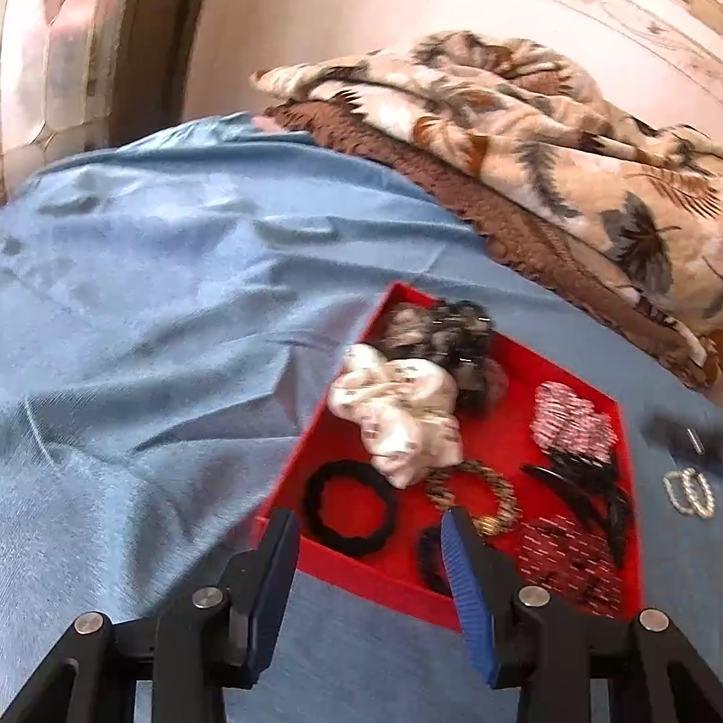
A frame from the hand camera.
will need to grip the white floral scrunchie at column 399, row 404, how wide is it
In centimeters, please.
8.7 centimeters
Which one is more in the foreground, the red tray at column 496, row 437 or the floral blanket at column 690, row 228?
The red tray
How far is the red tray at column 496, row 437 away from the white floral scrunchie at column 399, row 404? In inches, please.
4.3 inches
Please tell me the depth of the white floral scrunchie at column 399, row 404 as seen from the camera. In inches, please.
8.7 inches
